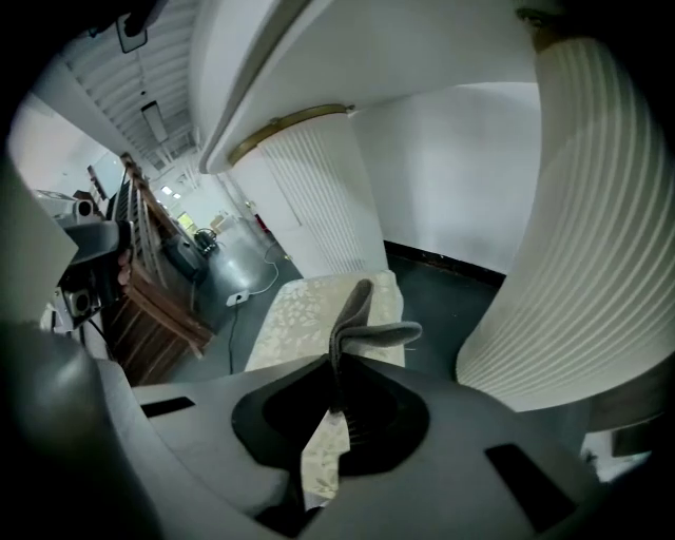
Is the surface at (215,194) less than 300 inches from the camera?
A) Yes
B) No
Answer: A
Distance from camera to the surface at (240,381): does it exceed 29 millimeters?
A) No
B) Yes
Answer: B
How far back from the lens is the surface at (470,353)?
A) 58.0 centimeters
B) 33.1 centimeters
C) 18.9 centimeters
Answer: B
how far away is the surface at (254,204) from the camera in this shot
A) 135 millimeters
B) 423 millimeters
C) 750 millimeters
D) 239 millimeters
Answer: B
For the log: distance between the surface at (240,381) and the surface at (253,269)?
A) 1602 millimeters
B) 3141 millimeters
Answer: A
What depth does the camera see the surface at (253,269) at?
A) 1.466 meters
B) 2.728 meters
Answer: A
